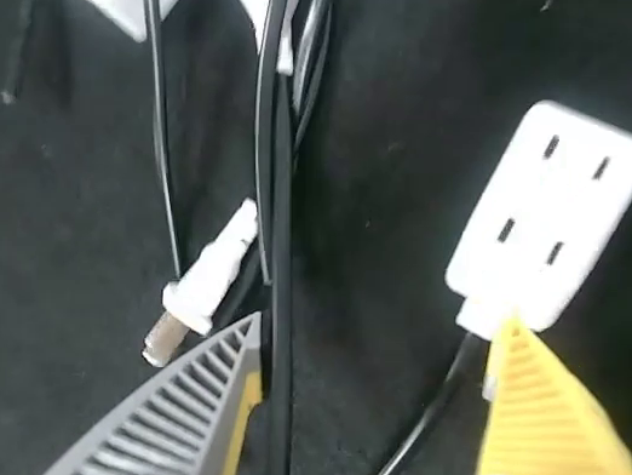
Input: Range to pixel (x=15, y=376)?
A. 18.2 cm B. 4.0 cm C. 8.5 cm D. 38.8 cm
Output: A
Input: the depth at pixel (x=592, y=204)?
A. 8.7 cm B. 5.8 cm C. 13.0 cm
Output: C
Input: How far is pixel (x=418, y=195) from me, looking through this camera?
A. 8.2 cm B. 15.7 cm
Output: B
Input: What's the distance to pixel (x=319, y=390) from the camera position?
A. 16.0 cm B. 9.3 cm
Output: A
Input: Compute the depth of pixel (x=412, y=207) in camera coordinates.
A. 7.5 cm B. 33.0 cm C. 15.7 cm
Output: C
